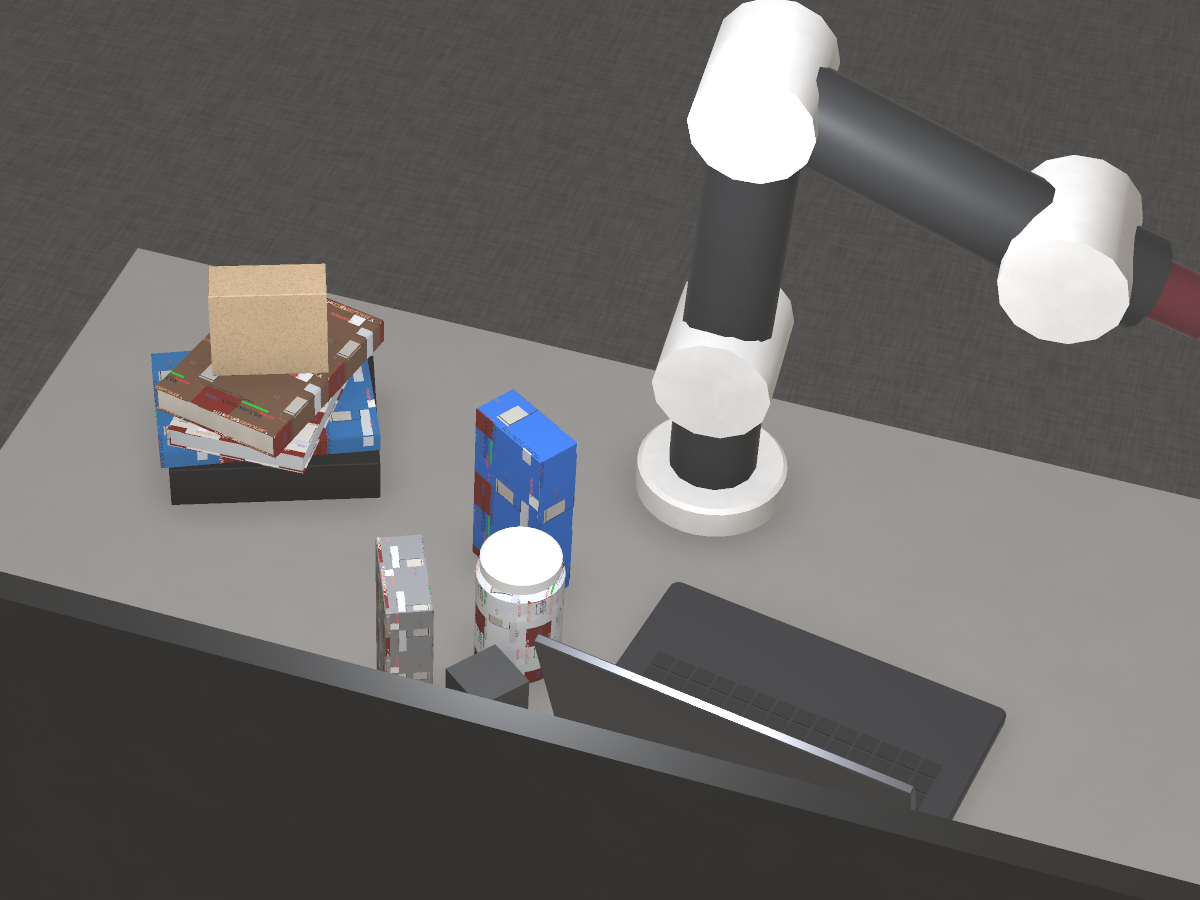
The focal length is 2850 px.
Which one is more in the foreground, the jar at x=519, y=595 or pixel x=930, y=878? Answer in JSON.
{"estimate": "pixel x=930, y=878"}
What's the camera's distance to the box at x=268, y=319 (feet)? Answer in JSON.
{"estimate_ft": 8.2}
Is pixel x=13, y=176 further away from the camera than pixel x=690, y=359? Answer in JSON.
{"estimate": true}
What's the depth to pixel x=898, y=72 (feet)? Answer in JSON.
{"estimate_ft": 14.6}
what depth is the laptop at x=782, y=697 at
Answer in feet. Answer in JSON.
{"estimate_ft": 7.9}
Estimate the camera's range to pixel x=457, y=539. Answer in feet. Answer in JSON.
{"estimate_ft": 8.4}
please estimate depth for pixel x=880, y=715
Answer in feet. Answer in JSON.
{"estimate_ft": 7.9}
